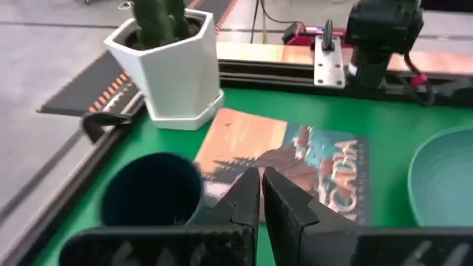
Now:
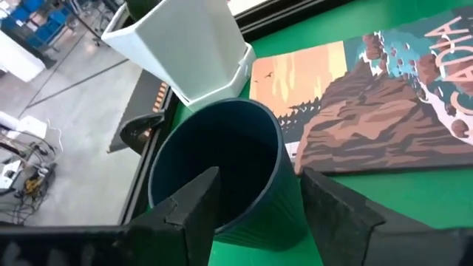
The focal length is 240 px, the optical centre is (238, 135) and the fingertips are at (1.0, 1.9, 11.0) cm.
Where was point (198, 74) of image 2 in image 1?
[173, 101]
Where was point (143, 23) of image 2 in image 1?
[149, 54]
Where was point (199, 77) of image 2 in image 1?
[173, 103]
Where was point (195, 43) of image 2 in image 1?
[182, 80]
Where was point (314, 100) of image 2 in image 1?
[251, 159]
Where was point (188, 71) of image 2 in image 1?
[166, 95]
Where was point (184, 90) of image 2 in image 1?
[157, 108]
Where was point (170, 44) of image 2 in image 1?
[162, 74]
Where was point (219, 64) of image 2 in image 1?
[192, 100]
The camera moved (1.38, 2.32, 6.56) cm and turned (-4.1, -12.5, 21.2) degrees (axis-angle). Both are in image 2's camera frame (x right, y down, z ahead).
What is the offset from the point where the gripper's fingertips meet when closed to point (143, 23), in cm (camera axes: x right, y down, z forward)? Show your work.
In image 1: (149, 54)
Lens distortion: small
With the camera's turn undone = (149, 54) rotated by (4.1, 12.5, -21.2) degrees = (178, 68)
Shift in y = 68 - 23 = 45 px
Pixels from centre = 68 - 135 = -67 px
Depth = (focal length * move down - pixels from centre * move ahead) / shift = (240 * 2.32 - (-67) * 6.56) / 45 = (556.8 - (-439.52)) / 45 = 996.32 / 45 = 22.1 cm
Right of the camera ≈ -8.9 cm
Down from the camera ≈ -10.5 cm
Offset = (right, down, depth) - fingertips = (-8.9, -10.5, 22.1) - (1.0, 1.9, 11.0) = (-9.9, -12.4, 11.1) cm
Is that point where the fingertips would close? no
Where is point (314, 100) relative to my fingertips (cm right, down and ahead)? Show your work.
In image 1: (251, 159)
Lens distortion: small
With the camera's turn undone = (251, 159) rotated by (4.1, 12.5, -21.2) degrees = (309, 126)
Shift in y = 126 - 100 = 26 px
Pixels from centre = 126 - 135 = -9 px
Depth = (focal length * move down - pixels from centre * move ahead) / shift = (240 * 2.32 - (-9) * 6.56) / 26 = (556.8 - (-59.04)) / 26 = 615.84 / 26 = 23.7 cm
Right of the camera = (x - centre x) * depth / focal length = (314 - 238) * 23.7 / 240 = 7.5 cm
Down from the camera = (y - centre y) * depth / focal length = (100 - 135) * 23.7 / 240 = -3.5 cm
Offset = (right, down, depth) - fingertips = (7.5, -3.5, 23.7) - (1.0, 1.9, 11.0) = (6.5, -5.4, 12.7) cm
Is that point where the fingertips would close? no
